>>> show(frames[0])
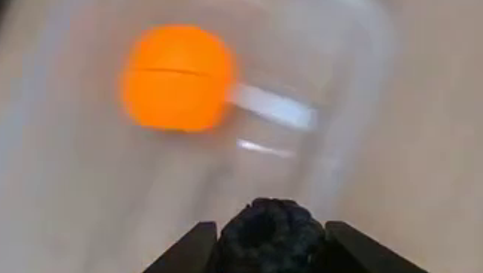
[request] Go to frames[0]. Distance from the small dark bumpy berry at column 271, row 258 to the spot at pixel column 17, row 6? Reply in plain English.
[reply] Somewhere around 25.5 cm.
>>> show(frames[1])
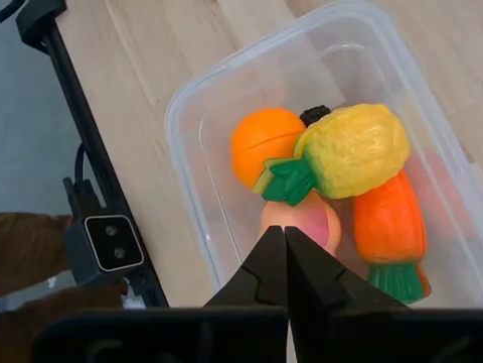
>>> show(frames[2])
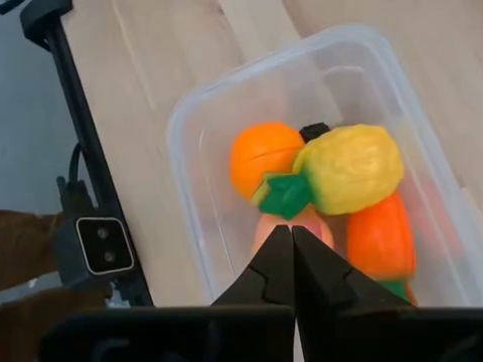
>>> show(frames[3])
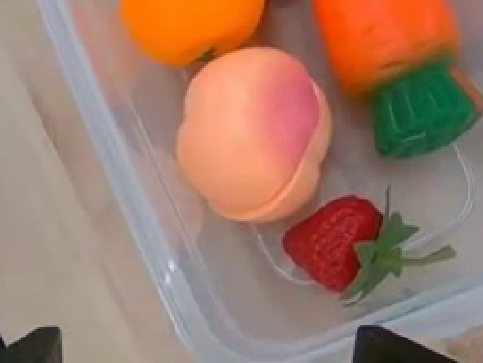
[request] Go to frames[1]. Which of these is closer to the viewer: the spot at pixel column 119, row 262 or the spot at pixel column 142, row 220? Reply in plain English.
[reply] Should be the spot at pixel column 119, row 262.
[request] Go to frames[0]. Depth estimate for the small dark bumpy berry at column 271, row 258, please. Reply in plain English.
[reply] I'd estimate 9.8 cm.
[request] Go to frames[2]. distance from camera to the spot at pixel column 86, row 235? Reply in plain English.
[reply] The camera is 23.6 cm from the spot at pixel column 86, row 235.
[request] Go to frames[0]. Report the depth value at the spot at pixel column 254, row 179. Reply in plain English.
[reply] It's 25.0 cm away.
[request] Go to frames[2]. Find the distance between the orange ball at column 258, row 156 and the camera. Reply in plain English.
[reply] It's roughly 19.6 cm from the lens.
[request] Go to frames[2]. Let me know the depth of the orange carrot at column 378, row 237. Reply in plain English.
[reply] Estimated at 17.7 cm.
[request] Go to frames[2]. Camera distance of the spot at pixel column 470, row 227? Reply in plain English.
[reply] Roughly 19.7 cm.
